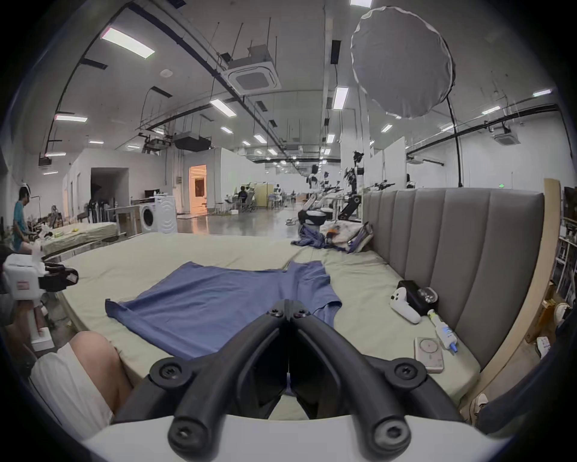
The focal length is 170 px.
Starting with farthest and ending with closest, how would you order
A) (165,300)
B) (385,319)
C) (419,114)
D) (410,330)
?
1. (419,114)
2. (165,300)
3. (385,319)
4. (410,330)

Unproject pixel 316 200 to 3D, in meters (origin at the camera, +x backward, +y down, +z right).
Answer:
(-4.435, -0.824, 0.735)

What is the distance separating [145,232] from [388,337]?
154.36 inches

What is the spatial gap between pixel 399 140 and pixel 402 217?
8.297 ft

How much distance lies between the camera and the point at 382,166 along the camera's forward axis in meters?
3.037

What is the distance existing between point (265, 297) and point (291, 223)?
412.5 centimetres

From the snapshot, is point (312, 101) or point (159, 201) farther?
point (312, 101)

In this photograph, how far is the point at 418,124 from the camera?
199.47 inches

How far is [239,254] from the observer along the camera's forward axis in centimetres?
89.0

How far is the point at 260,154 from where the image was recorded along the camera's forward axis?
7.596 meters

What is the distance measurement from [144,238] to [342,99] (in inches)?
201.01

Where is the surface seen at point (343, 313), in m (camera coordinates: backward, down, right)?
(-0.416, 0.222, 0.150)

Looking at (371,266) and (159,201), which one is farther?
(159,201)

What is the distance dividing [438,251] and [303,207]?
421.6 centimetres

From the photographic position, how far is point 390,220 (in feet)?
2.287

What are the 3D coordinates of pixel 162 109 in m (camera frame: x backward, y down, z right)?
(-3.980, -4.364, -4.545)

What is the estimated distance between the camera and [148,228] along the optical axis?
266.2cm

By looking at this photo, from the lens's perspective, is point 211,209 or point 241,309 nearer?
point 241,309

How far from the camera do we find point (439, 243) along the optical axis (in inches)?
14.41

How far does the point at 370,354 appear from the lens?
264 mm

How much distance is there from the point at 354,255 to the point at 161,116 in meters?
7.675

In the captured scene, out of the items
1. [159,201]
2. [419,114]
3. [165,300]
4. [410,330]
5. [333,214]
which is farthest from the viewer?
[333,214]

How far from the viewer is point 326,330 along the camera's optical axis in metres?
0.076
